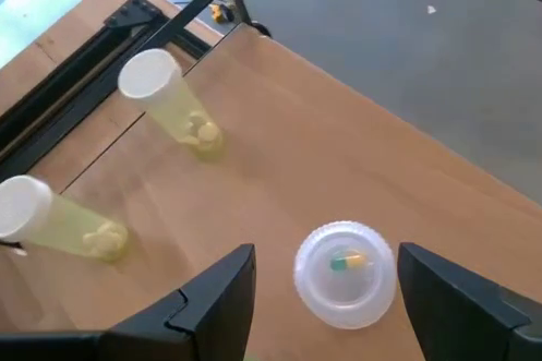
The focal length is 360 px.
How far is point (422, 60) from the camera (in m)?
1.40
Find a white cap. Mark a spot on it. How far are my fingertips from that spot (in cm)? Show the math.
Where the fingertips would meet: at (333, 257), depth ≈ 10.9 cm
White cap: at (16, 205), depth ≈ 14.1 cm
Forward = object depth - fingertip depth = 14.1 - 10.9 = 3.2 cm
Right of the fingertips ≈ -12.4 cm
Down from the fingertips ≈ -1.5 cm
Total distance = √(forward² + right² + down²) = √(3.2² + (-12.4)² + (-1.5)²) = 12.9 cm
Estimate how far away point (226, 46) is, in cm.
23.3
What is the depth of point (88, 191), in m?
0.21
